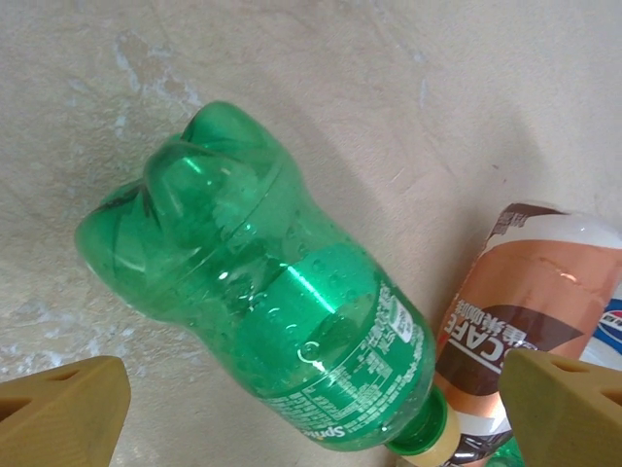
Q: For the orange-brown-label bottle at (525,311) and the green bottle at (263,311), whose distance to the camera is larger?
A: the orange-brown-label bottle
Q: Report the depth value at the point at (427,341). (Unit: mm)
A: 125 mm
Q: Need depth of the point at (48,196) from the camera. (Unit: mm)
A: 120 mm
Q: The point at (460,134): how much farther than the point at (44,198) in mm?
A: 79 mm
Q: Find the depth of the point at (197,341). (Unit: mm)
A: 147 mm
Q: How far into the scene is the point at (484,433), counting from the camera in mm?
A: 166 mm
